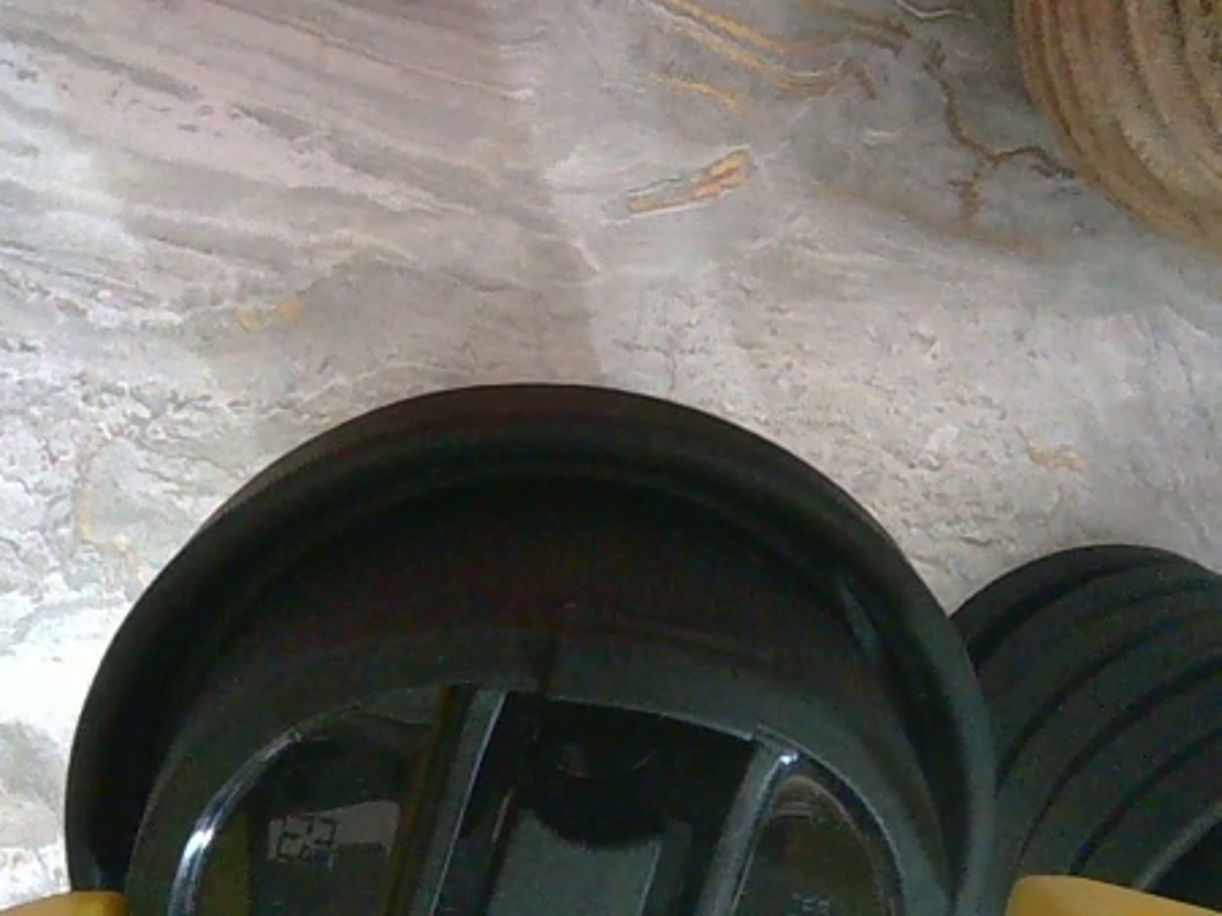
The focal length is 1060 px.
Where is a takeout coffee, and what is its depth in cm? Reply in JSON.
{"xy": [532, 836], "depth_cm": 8.3}
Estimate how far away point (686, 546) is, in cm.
8.8
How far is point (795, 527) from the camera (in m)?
0.092
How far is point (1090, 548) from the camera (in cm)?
21.7
